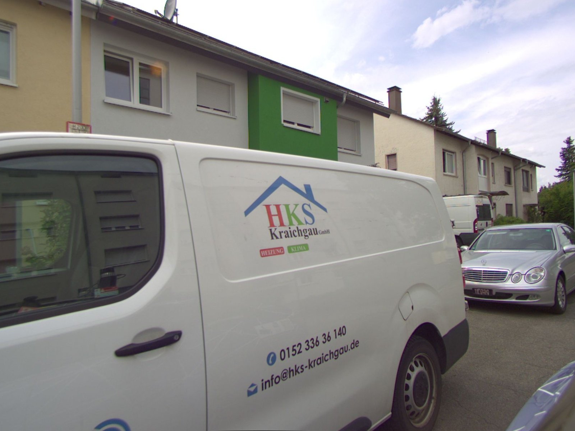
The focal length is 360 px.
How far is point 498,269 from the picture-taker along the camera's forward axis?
20.2 feet

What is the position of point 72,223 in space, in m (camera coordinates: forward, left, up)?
(1.17, 0.74, -0.03)

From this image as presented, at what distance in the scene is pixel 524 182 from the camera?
29.5 metres

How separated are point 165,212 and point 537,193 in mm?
39425

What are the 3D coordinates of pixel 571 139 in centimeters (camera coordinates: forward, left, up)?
(5537, -4142, 1071)

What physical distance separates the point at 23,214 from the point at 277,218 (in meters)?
1.23

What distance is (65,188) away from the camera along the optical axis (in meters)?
1.13

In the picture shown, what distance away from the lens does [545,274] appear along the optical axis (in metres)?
5.82

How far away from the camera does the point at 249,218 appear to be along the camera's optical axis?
77.1 inches

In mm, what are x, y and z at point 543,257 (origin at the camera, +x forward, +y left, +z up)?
(6113, -4137, -654)

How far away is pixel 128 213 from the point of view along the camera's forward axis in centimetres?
129

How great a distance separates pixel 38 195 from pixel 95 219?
192mm

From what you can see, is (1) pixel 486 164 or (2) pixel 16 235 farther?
(1) pixel 486 164

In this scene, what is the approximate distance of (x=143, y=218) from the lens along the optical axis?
1.34m

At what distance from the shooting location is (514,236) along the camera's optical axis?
364 inches

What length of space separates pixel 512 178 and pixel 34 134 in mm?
33535

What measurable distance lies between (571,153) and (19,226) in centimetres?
6816

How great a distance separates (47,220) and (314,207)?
4.41 feet

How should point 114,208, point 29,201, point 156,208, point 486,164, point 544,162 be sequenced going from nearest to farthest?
point 29,201
point 114,208
point 156,208
point 486,164
point 544,162

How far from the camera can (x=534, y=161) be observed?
1306 inches

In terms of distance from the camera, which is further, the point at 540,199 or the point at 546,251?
the point at 540,199

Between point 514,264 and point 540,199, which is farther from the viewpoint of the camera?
point 540,199

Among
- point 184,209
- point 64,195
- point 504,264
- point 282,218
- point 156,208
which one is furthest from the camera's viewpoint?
point 504,264
